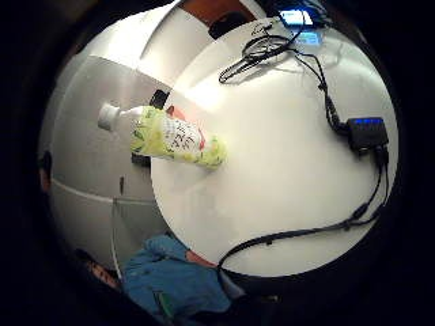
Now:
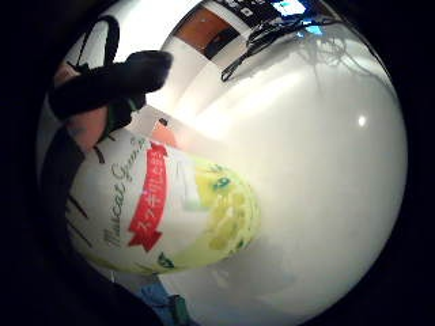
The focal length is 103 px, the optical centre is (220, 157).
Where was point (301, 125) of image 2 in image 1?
[245, 125]
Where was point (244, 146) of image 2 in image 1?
[224, 128]
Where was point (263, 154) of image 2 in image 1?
[230, 133]
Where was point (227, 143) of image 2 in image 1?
[218, 126]
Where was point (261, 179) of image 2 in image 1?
[228, 142]
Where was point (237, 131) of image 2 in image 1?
[223, 121]
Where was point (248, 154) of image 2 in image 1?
[225, 132]
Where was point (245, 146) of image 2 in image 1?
[225, 128]
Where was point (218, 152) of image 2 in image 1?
[213, 129]
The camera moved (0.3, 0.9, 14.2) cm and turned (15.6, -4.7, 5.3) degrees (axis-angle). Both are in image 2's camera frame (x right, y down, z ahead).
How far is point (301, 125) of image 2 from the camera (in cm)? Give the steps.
Same point in image 1: (245, 125)
Lens distortion: too large to triangulate
Depth ≈ 6.1 cm
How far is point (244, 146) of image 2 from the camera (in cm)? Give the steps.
Same point in image 1: (224, 128)
Lens distortion: small
Without the rotation = (224, 128) rotated by (-15.6, 4.7, -5.3) degrees = (231, 156)
Disparity in x = 231 - 244 = -13 px
Pixels from centre = 231 - 220 = 11 px
Depth = (focal length × move right - pixels from centre × move ahead) / disparity = (103 × 0.3 - 11 × 14.2) / (-13) = (30.9 - 156.2) / (-13) = -125.3 / (-13) = 9.6 cm
